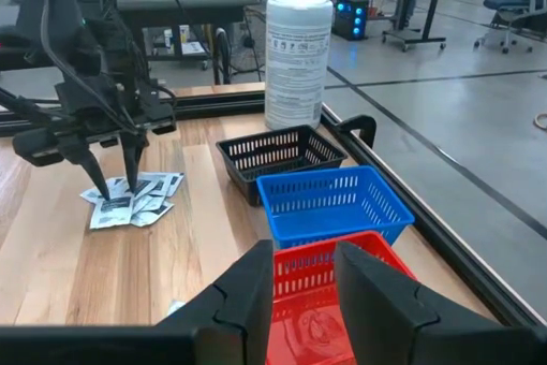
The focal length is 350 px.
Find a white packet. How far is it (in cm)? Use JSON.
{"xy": [113, 213], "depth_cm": 44.3}
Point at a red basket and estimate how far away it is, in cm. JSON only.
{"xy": [310, 312], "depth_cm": 33.4}
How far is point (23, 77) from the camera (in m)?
0.841
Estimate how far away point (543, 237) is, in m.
1.618
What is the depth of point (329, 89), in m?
3.102
